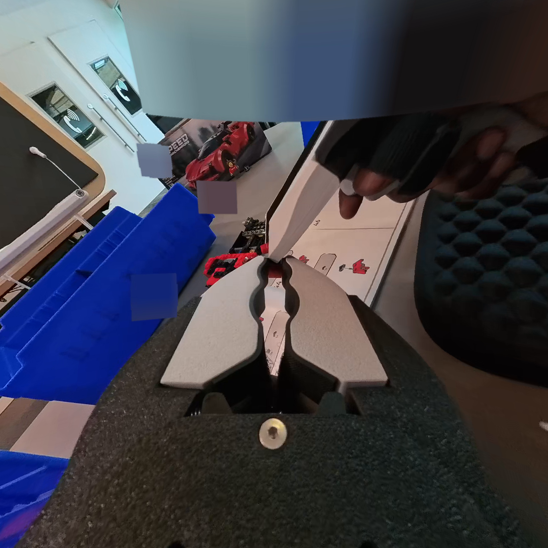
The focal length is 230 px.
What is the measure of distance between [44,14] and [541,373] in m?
5.921

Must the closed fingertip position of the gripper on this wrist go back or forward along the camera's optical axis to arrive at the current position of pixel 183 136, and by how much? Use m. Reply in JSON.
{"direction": "forward", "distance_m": 0.350}

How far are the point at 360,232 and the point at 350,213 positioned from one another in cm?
10.0

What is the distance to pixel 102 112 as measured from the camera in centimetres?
384.0

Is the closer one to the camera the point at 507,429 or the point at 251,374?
the point at 251,374

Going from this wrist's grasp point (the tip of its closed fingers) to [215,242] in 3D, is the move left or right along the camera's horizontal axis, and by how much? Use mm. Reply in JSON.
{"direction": "left", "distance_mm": 100}

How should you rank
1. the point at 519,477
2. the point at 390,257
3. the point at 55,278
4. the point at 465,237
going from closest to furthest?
the point at 519,477, the point at 465,237, the point at 390,257, the point at 55,278

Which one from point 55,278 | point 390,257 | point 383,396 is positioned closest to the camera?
point 383,396

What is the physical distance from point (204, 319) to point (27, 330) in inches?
17.01

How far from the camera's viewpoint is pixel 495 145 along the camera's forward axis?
4.00 inches

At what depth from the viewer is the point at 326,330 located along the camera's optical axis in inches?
3.11

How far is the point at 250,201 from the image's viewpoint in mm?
424

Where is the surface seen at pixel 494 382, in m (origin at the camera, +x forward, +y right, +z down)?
(0.119, 0.114, 0.056)

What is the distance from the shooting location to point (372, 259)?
20.4cm

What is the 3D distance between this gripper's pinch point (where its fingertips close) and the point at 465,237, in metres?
0.131

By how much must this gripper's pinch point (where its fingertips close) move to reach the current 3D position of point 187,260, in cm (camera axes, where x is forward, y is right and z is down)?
(19.4, -12.7, -1.1)

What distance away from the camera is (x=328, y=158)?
0.087 meters

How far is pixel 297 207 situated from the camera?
0.101m

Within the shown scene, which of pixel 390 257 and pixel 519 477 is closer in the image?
pixel 519 477

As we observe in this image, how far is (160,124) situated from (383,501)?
334.3 centimetres

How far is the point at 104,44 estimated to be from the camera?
381.6 cm

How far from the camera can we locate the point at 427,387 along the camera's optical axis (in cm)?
6.2

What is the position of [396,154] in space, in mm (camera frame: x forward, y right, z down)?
(85, 45, -44)

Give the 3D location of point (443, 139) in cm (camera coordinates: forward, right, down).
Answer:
(8.3, 6.1, -4.8)

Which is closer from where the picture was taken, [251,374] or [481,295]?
[251,374]

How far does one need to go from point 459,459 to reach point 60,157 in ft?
1.964
